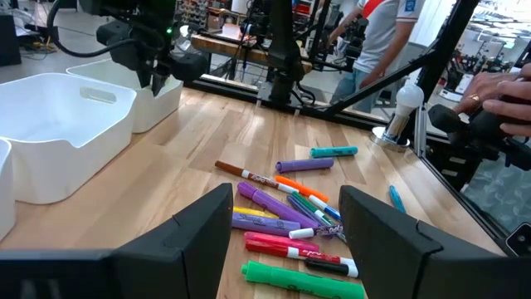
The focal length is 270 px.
If the picture were mirrored top-to-bottom, would the green marker located at (290, 281) then sit nearer the bottom edge than the purple marker located at (255, 194)?
Options: no | yes
no
If the image is covered over from the top downward, is the red marker located at (274, 249) hidden before the purple marker located at (255, 194)?
Options: yes | no
no
